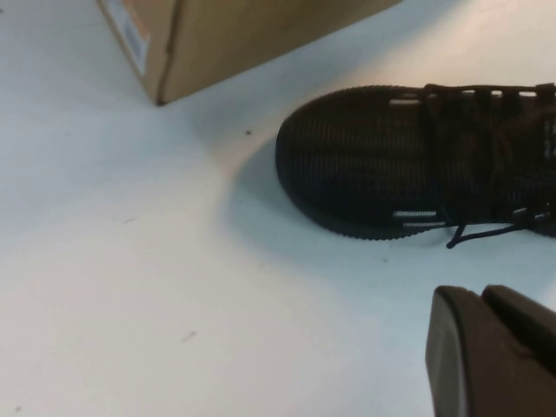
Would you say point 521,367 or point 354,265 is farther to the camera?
point 354,265

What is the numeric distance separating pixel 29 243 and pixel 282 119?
167mm

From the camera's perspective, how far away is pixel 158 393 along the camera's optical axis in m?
0.293

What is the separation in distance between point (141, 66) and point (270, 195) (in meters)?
0.106

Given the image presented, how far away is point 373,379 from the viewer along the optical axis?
33.0cm

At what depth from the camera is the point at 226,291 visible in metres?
0.313

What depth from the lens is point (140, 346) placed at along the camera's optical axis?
29.4cm

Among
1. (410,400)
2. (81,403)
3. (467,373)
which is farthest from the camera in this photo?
(410,400)

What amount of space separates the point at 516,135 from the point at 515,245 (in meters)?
0.109

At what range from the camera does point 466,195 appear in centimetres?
29.4

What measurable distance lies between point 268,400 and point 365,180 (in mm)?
140

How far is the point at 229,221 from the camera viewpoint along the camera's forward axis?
1.052 ft

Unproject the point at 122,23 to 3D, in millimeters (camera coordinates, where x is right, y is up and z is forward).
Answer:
(-82, 106, 286)

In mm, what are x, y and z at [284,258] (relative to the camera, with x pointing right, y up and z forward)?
(6, -24, 326)

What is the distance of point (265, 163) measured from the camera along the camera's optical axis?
13.11 inches

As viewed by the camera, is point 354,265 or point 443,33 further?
point 443,33

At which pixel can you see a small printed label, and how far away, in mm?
(135, 29), 274 mm

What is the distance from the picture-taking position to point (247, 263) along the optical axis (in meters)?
0.319
